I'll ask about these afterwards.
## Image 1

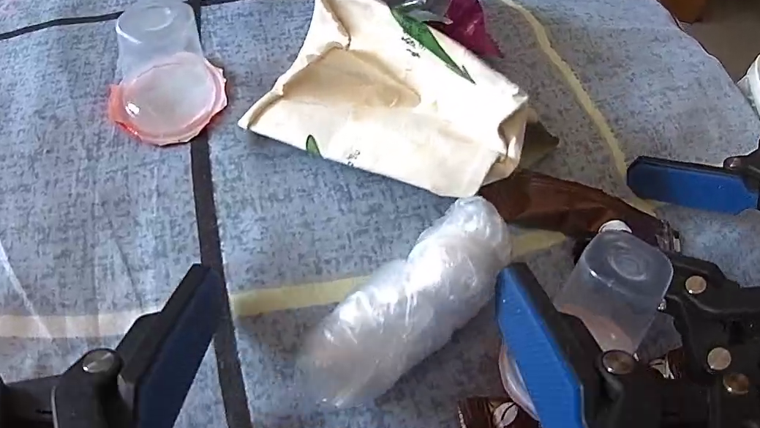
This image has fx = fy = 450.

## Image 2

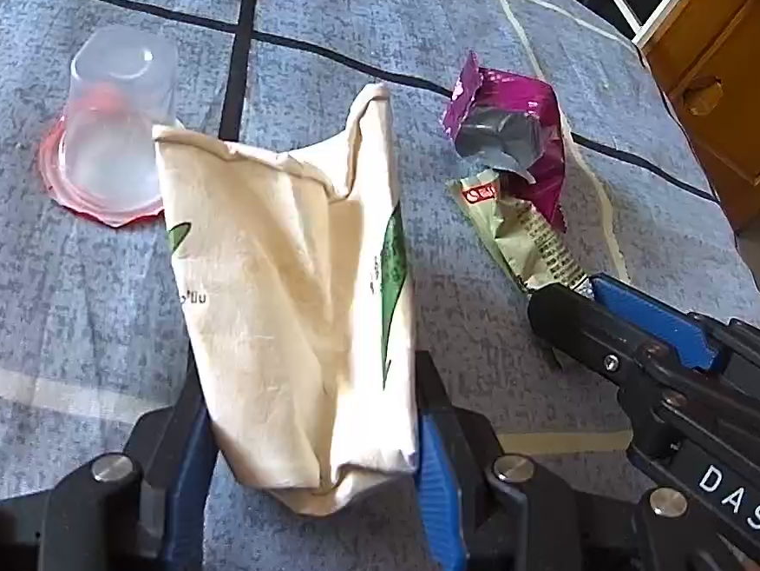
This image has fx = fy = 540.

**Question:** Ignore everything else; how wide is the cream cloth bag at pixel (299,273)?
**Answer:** To grasp the cream cloth bag at pixel (299,273), the gripper must open about 44 millimetres.

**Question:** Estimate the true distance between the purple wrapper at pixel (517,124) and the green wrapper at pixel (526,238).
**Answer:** The 3D distance between the purple wrapper at pixel (517,124) and the green wrapper at pixel (526,238) comes to 39 millimetres.

